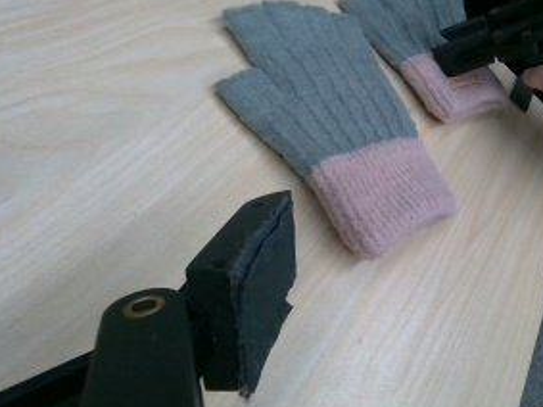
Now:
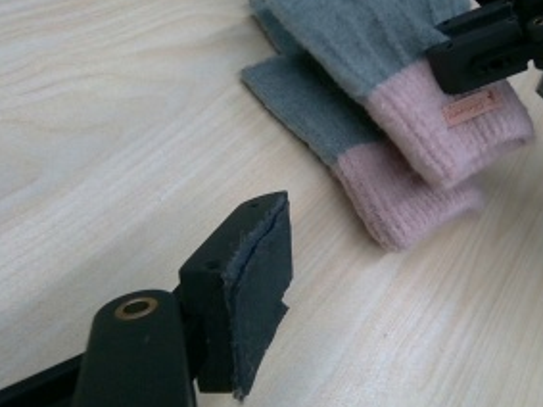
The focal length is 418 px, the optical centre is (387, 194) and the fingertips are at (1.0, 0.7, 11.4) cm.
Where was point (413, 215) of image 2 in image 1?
[385, 224]
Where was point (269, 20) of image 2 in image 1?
[243, 32]
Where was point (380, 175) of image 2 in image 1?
[354, 186]
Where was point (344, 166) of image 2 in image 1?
[318, 177]
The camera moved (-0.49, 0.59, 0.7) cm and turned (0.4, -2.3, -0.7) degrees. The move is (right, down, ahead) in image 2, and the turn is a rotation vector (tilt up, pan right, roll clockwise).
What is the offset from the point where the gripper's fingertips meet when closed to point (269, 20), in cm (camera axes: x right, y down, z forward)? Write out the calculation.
In image 1: (243, 32)
Lens distortion: small
Corrected for the turn = (243, 32) rotated by (-0.4, 2.3, 0.7) degrees = (264, 36)
Shift in y = 36 - 20 = 16 px
Pixels from centre = 36 - 194 = -158 px
Depth = (focal length * move down - pixels from centre * move ahead) / shift = (418 * 0.59 - (-158) * 0.7) / 16 = (246.62 - (-110.6)) / 16 = 357.22 / 16 = 22.3 cm
Right of the camera = (x - centre x) * depth / focal length = (269 - 387) * 22.3 / 418 = -6.3 cm
Down from the camera = (y - centre y) * depth / focal length = (20 - 194) * 22.3 / 418 = -9.3 cm
Offset = (right, down, depth) - fingertips = (-6.3, -9.3, 22.3) - (1.0, 0.7, 11.4) = (-7.3, -10.0, 10.9) cm
Would the fingertips close on that exact spot? no
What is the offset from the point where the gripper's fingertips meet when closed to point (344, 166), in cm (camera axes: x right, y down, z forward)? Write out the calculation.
In image 1: (318, 177)
Lens distortion: small
Corrected for the turn = (318, 177) rotated by (-0.4, 2.3, 0.7) degrees = (335, 179)
Shift in y = 179 - 166 = 13 px
Pixels from centre = 179 - 194 = -15 px
Depth = (focal length * move down - pixels from centre * move ahead) / shift = (418 * 0.59 - (-15) * 0.7) / 13 = (246.62 - (-10.5)) / 13 = 257.12 / 13 = 19.8 cm
Right of the camera = (x - centre x) * depth / focal length = (344 - 387) * 19.8 / 418 = -2.0 cm
Down from the camera = (y - centre y) * depth / focal length = (166 - 194) * 19.8 / 418 = -1.3 cm
Offset = (right, down, depth) - fingertips = (-2.0, -1.3, 19.8) - (1.0, 0.7, 11.4) = (-3.0, -2.0, 8.4) cm
Would the fingertips close on that exact spot? no
